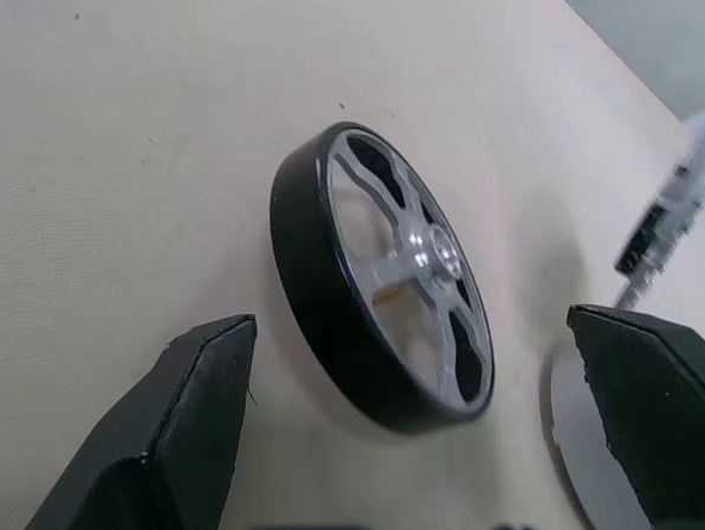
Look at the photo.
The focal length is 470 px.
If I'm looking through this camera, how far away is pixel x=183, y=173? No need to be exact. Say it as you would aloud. Twelve centimetres
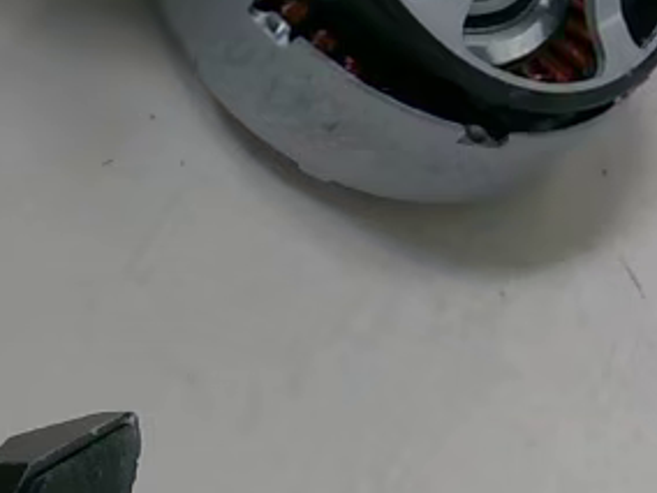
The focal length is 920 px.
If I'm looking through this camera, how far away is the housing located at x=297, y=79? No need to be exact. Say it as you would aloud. Fifteen centimetres
